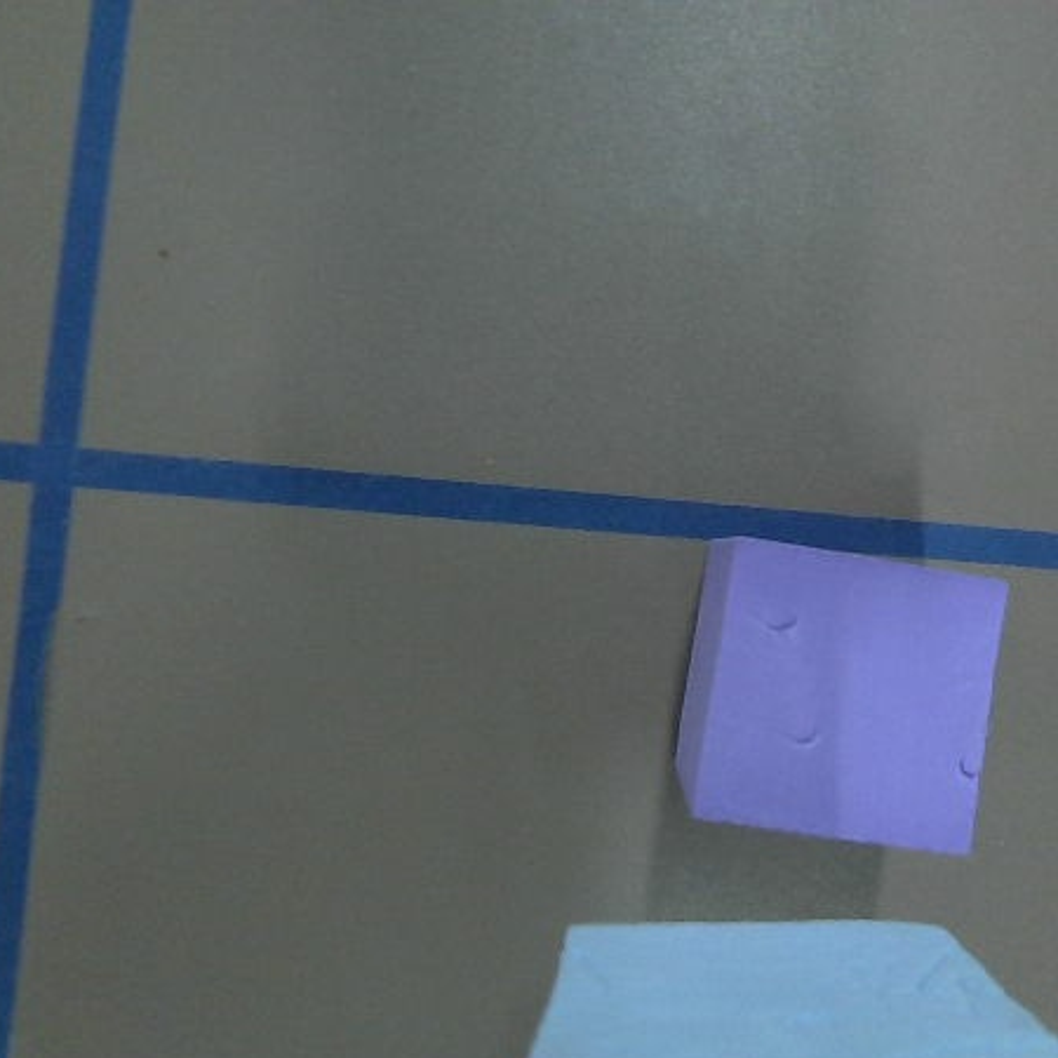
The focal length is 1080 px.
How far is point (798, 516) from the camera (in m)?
0.299
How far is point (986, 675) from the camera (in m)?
0.242
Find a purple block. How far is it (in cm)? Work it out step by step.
Location: (838, 694)
Edge pixels: (818, 835), (858, 556)
Apparent span = √((858 - 818)² + (835 - 556)²) = 282 px
Actual span ≈ 6.2 cm
Distance = focal length · actual span / apparent span = 1080 · 6.2 / 282 = 23.7 cm
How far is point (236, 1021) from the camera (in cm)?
28.5
